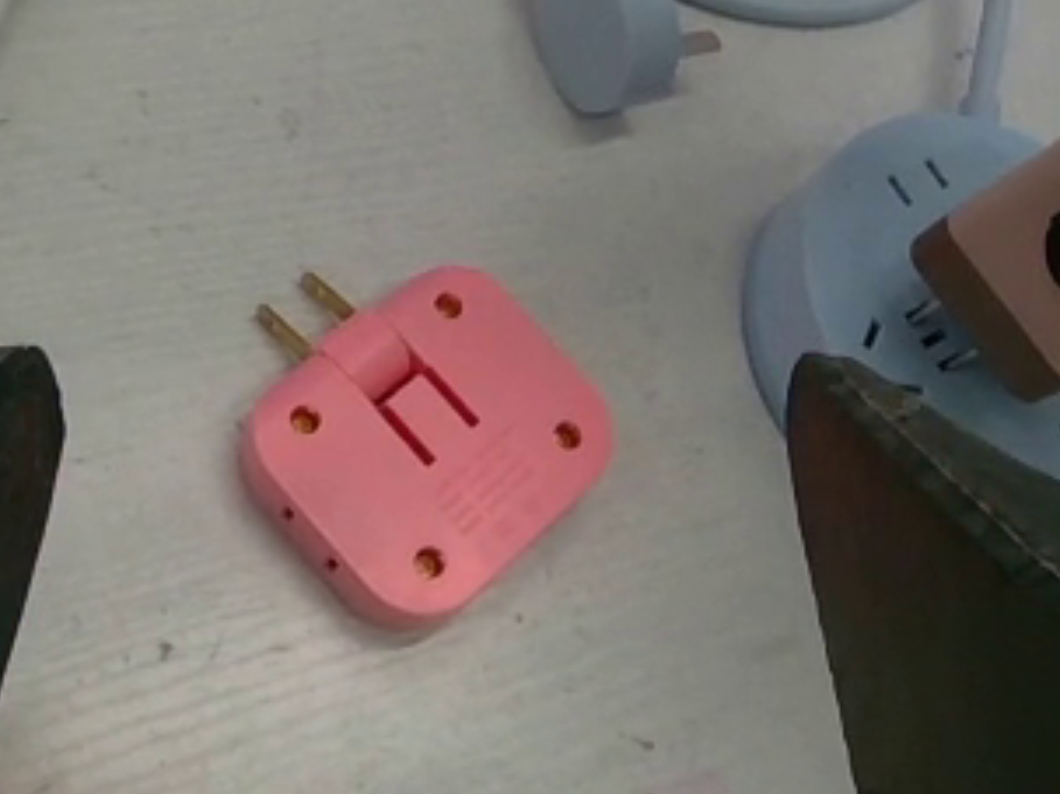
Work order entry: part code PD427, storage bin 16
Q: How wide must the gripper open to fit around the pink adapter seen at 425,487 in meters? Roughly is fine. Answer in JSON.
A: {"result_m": 0.07}
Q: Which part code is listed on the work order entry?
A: The part code listed is PD427.
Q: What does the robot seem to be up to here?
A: Probably picking up a plug adapter
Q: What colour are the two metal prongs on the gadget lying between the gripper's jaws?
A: The prongs are a brassy gold colour.
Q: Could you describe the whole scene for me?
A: A pink plug adapter with folding prongs lies on a pale, wood-grained surface between two dark gripper jaws. To the right is a rounded, light blue power strip with another plug in it, partly out of frame. A pale blue plug lies on the surface near the top.
